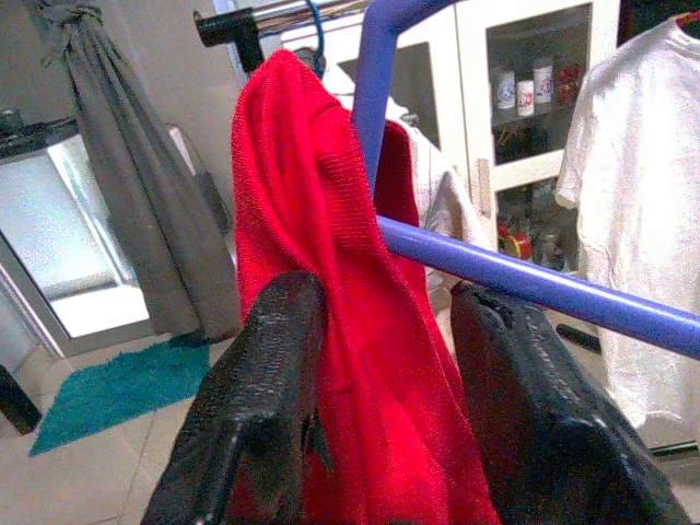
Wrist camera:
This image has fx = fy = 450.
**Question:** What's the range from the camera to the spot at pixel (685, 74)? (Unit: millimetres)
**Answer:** 528 millimetres.

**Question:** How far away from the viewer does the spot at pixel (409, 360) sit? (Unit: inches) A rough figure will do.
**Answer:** 4 inches.

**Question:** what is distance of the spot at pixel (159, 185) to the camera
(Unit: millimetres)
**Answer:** 1109 millimetres.

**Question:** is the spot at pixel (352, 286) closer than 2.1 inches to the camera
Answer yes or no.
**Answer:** No.

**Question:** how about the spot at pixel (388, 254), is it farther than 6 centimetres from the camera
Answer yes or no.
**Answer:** Yes.

